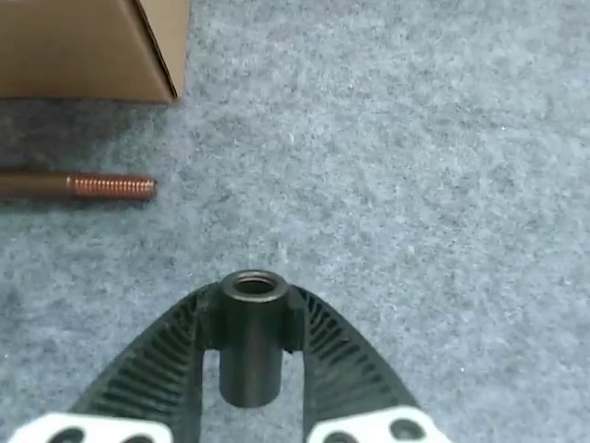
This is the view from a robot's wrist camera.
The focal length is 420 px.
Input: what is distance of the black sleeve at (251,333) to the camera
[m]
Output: 0.109
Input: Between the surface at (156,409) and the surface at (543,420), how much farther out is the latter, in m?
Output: 0.062
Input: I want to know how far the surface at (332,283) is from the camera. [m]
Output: 0.150
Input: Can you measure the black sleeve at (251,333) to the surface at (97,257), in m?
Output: 0.072
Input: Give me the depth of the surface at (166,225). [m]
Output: 0.152
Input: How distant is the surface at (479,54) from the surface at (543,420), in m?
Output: 0.140
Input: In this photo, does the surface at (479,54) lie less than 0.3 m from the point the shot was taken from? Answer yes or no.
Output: yes
